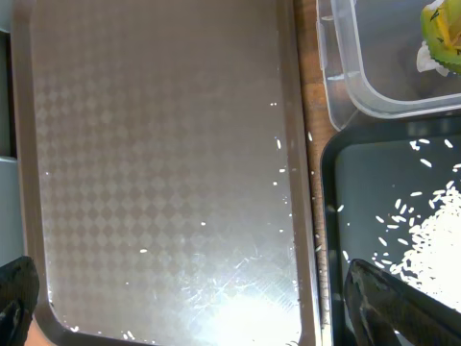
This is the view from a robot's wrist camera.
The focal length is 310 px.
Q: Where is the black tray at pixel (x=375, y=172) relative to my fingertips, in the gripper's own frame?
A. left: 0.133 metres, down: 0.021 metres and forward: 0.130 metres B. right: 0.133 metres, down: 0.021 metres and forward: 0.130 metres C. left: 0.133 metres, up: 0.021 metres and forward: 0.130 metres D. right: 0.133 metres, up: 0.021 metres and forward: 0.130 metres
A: B.
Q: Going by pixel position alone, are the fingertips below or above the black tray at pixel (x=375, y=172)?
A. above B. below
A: B.
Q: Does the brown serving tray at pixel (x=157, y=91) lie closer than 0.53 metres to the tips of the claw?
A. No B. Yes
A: B.
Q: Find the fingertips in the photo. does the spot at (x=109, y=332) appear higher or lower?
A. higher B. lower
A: B.
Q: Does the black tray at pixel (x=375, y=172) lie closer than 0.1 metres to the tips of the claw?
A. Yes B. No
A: B.
